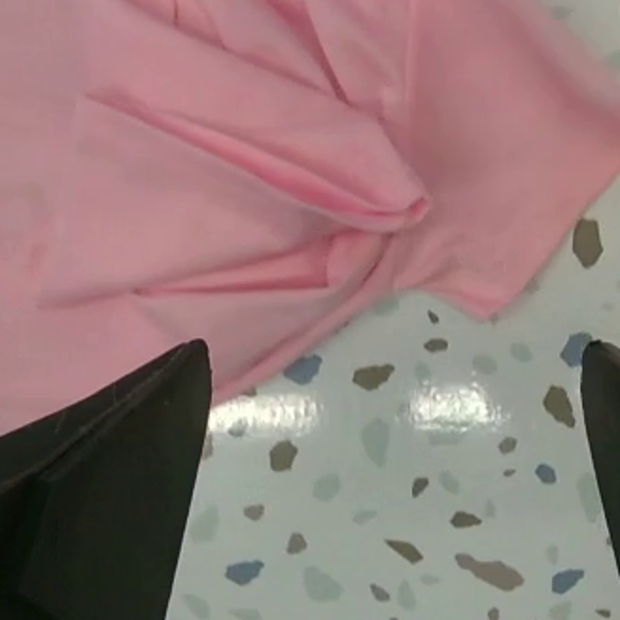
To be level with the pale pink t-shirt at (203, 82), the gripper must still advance 0.167 meters.
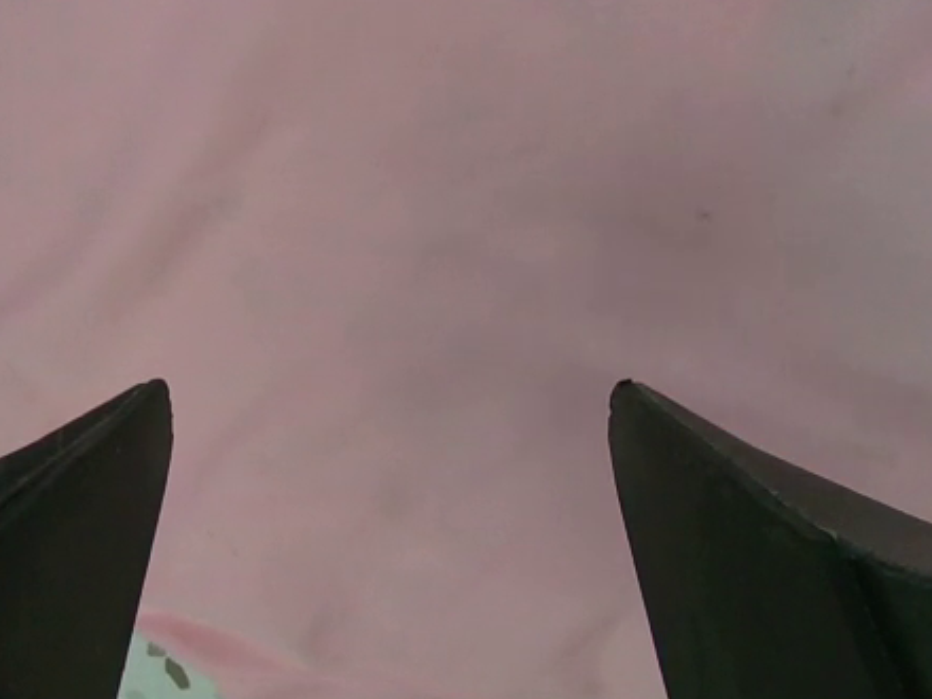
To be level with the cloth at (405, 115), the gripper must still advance 0.115 meters.
